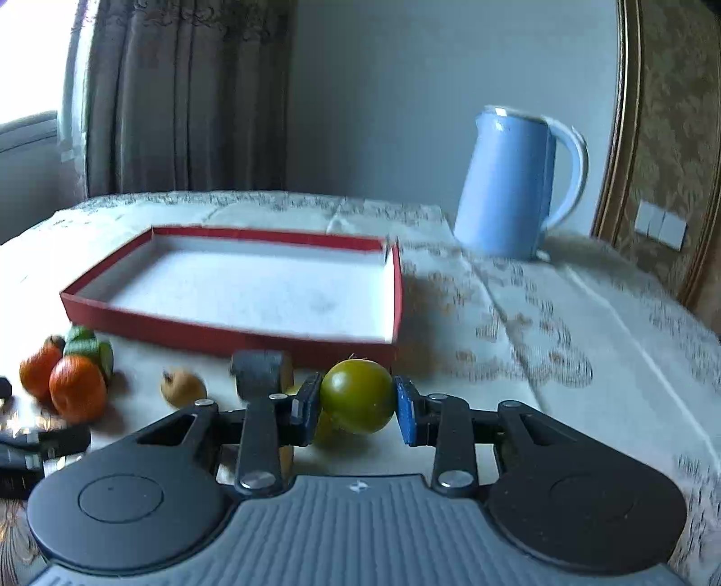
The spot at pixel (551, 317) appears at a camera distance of 33.9 cm.
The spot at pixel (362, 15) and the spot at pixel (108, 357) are 138.8 cm apart.
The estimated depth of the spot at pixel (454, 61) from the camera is 92.8 cm.
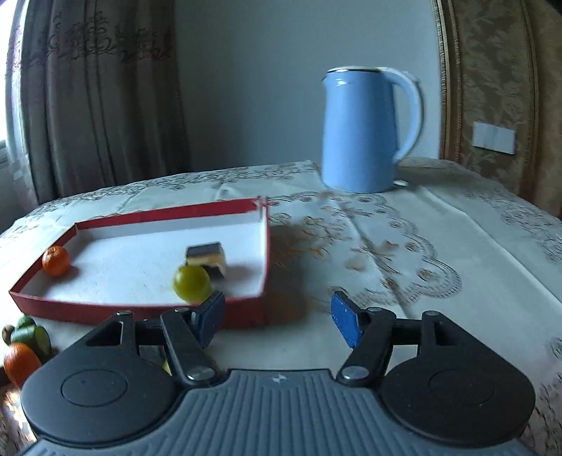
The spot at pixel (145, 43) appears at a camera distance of 91.0 cm.
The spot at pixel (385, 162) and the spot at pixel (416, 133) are 8.0 cm apart.
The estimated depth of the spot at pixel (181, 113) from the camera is 122.9 cm.
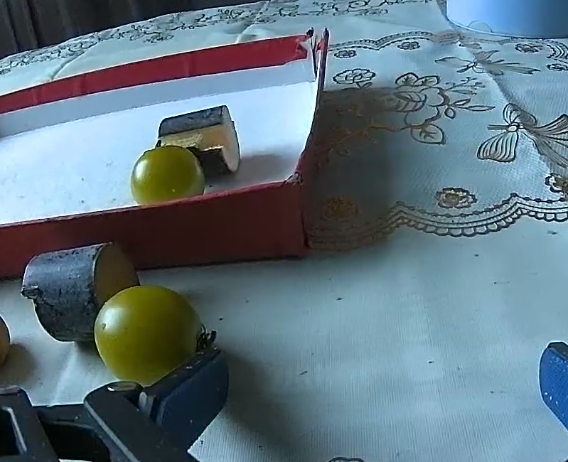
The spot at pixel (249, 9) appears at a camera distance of 62.1 cm.
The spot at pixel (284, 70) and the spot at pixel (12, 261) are 21.9 cm apart.
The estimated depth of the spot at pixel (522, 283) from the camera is 17.9 cm.
